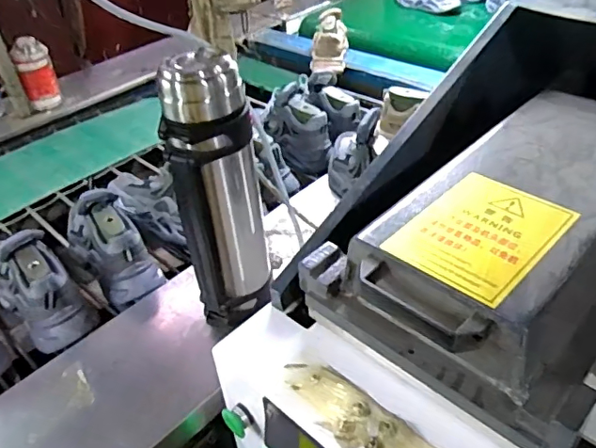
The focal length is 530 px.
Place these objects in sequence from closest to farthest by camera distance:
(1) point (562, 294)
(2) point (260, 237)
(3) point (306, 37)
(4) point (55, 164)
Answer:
(1) point (562, 294)
(2) point (260, 237)
(4) point (55, 164)
(3) point (306, 37)

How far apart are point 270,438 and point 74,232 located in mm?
629

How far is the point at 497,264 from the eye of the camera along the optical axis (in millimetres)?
502

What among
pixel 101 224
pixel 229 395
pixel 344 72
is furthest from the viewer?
pixel 344 72

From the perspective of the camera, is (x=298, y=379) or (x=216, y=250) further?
(x=216, y=250)

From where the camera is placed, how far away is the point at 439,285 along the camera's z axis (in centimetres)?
49.7

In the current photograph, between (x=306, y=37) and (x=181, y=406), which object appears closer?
(x=181, y=406)

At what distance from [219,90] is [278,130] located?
23.46 inches

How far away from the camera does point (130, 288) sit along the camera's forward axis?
913mm

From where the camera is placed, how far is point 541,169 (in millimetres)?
615

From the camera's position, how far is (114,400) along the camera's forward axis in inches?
29.80

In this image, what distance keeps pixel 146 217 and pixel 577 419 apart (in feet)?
2.79

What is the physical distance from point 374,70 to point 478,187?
3.522 ft

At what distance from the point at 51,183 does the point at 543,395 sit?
126.5 cm

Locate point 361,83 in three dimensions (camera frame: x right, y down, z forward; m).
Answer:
(0.192, -0.425, 1.596)

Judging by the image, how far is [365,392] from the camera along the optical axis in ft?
1.84

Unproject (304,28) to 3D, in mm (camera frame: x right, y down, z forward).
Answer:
(23, -734, 1983)

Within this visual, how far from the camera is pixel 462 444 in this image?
20.13 inches

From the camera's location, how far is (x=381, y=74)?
5.174 ft

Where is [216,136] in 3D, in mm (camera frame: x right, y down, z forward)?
(-102, -110, 659)

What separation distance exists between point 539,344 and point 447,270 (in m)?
0.10

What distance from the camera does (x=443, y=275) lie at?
49.7 centimetres
